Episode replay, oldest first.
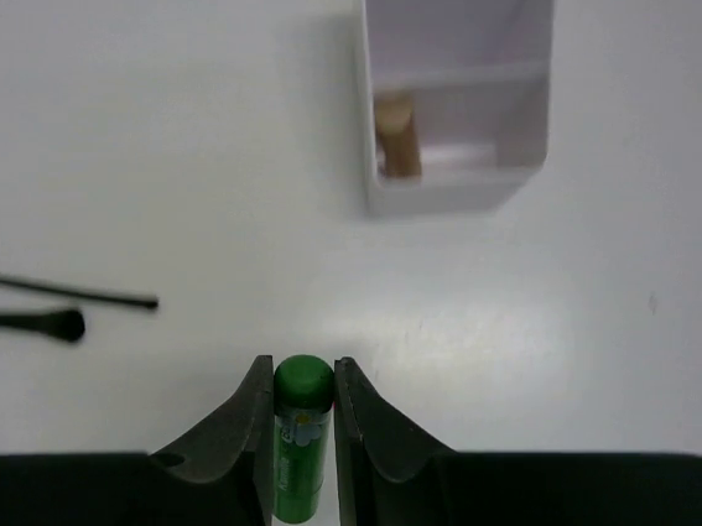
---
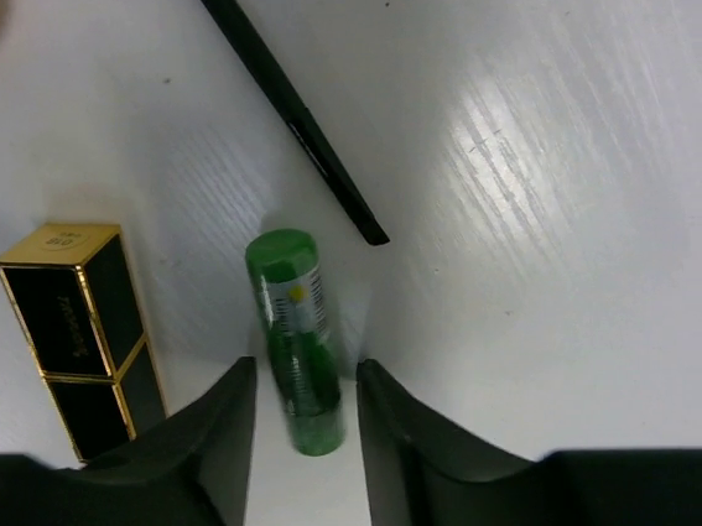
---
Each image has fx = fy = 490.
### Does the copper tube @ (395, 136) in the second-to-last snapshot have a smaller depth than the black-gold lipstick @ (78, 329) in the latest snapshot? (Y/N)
N

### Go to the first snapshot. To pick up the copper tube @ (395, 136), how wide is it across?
Roughly 2.2 cm

